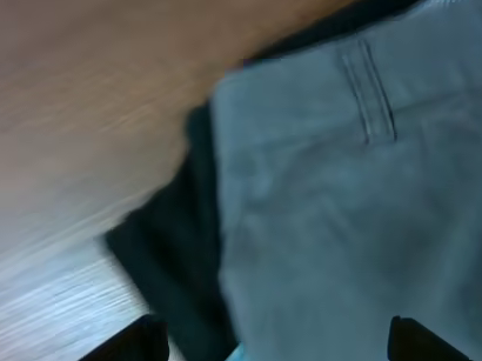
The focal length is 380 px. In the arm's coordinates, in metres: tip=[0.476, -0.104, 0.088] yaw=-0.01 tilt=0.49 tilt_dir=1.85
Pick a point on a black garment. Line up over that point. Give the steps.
Black garment: at (165, 242)
Going straight down, the gripper lands at: (301, 284)
Error right in the picture: about -0.069 m
Error up in the picture: about 0.014 m
Picture right, in the arm's axes = (cos(yaw), sin(yaw)) = (cos(-0.01), sin(-0.01)) = (1.000, -0.010)
Picture up, in the arm's axes = (-sin(yaw), cos(yaw)) = (0.010, 1.000)
Move = error right * picture right + error up * picture up = -0.069 * (1.000, -0.010) + 0.014 * (0.010, 1.000) = (-0.069, 0.015) m
New position = tip + move = (0.476, -0.104) + (-0.069, 0.015) = (0.407, -0.089) m
Distance to move = sqrt((-0.069)^2 + 0.015^2) = 0.071 m
Lined up before the move (within 0.02 m)? 0.071 >= 0.02, so no
